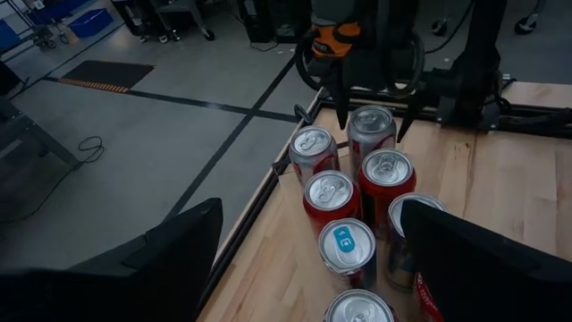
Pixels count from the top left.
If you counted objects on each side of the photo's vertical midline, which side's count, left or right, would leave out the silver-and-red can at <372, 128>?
Left
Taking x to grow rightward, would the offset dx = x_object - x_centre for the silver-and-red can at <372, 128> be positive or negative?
Positive
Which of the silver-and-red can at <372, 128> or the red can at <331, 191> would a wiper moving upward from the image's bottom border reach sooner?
The red can
